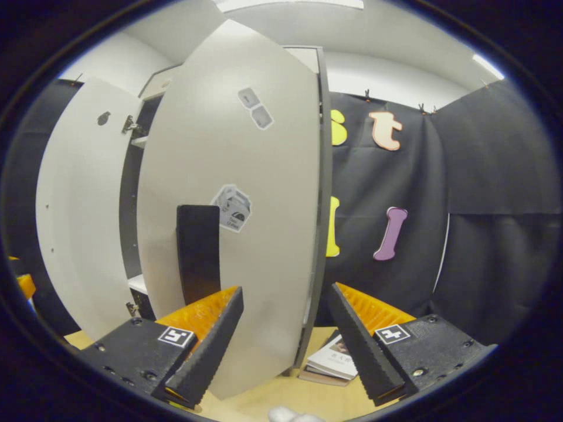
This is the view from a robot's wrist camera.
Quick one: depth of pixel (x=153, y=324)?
Approximately 2.5 in.
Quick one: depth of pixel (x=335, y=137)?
Approximately 34.3 in.
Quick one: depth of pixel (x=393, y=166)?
Approximately 31.4 in.
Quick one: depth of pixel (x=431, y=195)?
Approximately 28.6 in.
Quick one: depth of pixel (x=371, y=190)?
Approximately 32.5 in.
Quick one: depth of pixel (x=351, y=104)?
Approximately 33.9 in.
